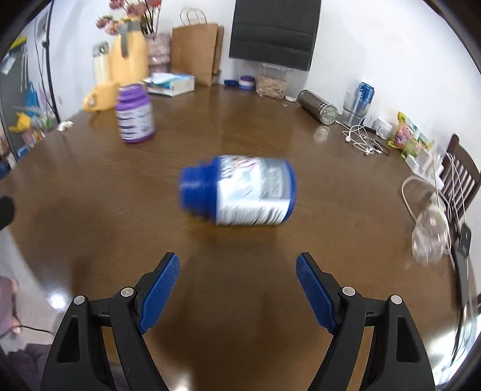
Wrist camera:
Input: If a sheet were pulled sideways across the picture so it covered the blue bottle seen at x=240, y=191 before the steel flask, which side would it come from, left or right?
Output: left
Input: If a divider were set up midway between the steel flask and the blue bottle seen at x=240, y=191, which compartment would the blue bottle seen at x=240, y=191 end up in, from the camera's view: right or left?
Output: left
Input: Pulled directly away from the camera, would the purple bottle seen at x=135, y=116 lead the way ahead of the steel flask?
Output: no
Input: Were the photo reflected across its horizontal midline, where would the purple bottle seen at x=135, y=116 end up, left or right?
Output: left
